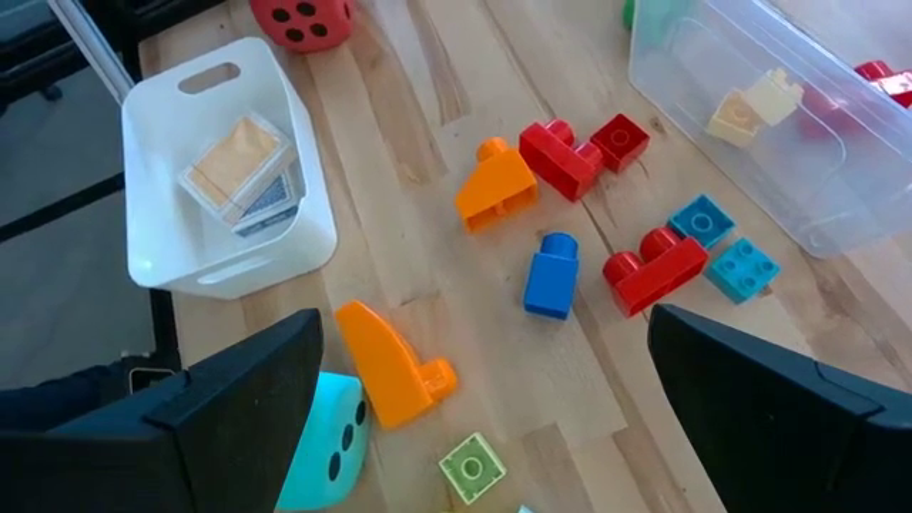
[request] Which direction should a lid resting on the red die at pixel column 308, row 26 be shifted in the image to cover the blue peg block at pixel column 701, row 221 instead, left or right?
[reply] Right
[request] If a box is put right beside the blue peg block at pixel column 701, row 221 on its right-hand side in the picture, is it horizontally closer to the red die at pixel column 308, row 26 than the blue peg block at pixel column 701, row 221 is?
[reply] No
